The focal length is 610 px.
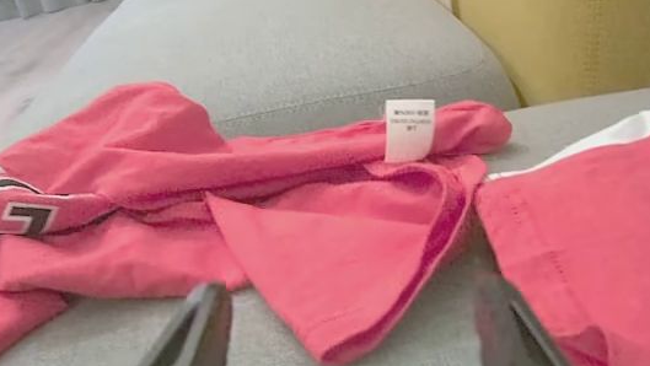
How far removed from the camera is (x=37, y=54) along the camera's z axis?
2.640 metres

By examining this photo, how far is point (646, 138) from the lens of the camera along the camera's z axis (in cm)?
24.4

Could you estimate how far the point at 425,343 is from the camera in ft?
0.693

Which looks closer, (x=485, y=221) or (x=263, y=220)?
(x=485, y=221)

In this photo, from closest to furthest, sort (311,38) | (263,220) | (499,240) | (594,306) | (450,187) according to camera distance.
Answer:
(594,306) < (499,240) < (450,187) < (263,220) < (311,38)

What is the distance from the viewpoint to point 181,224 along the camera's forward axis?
29.3 cm

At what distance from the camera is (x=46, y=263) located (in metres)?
0.257

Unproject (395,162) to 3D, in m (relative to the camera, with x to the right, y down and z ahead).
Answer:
(0.036, -0.010, 0.311)

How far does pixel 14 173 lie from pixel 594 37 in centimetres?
47.2

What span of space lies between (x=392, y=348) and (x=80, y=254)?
14.4 cm

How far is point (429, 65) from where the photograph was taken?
2.042ft

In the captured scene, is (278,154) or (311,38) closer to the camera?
(278,154)

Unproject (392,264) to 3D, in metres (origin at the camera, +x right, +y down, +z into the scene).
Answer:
(0.027, 0.032, 0.236)

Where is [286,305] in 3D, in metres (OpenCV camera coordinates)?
(-0.014, 0.046, 0.224)

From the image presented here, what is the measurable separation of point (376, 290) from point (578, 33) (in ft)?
1.392

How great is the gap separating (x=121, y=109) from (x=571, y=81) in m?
0.417

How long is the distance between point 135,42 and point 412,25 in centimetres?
34.6

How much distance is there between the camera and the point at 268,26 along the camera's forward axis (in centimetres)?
74.3

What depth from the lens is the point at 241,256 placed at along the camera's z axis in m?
0.257

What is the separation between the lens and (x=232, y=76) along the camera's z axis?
2.103 ft

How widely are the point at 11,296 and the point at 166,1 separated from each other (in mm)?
809

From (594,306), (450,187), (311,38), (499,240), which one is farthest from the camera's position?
(311,38)
